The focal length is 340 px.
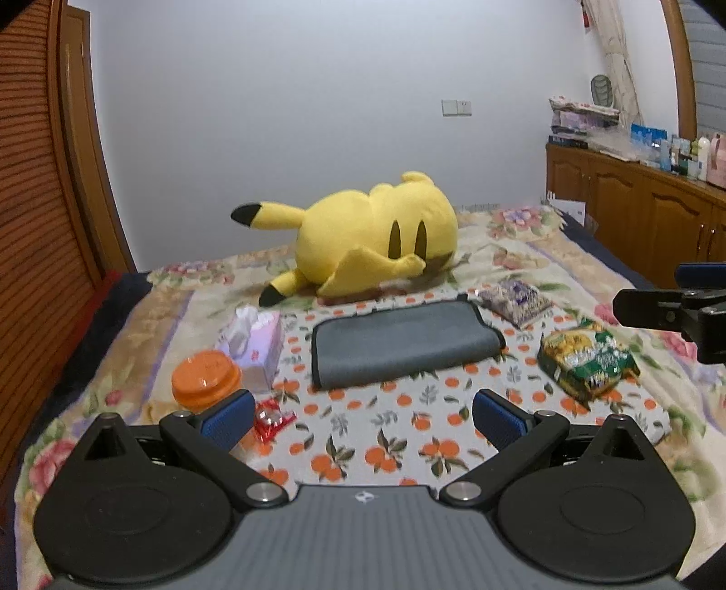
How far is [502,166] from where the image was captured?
174.2 centimetres

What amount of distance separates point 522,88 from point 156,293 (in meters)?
2.07

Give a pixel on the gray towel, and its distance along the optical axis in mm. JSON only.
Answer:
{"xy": [402, 341], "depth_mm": 553}

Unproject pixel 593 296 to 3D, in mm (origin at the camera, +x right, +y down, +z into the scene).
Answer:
(531, -42, 660)

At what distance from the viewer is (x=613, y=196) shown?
1.26m

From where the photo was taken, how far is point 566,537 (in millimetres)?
40

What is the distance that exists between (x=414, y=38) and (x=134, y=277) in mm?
1715

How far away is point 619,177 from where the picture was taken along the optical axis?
1169 mm

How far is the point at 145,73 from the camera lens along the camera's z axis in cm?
116.9

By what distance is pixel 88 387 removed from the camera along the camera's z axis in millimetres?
488

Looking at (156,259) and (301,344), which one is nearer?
(301,344)

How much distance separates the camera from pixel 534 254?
881 millimetres

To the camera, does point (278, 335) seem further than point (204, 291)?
No

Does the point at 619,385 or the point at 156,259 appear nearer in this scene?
the point at 619,385

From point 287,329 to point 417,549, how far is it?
63.2 cm

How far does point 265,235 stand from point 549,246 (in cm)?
144.2

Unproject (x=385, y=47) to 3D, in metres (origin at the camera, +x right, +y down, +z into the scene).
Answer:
(0.100, -1.379, 1.341)

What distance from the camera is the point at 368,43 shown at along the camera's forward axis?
1318 mm
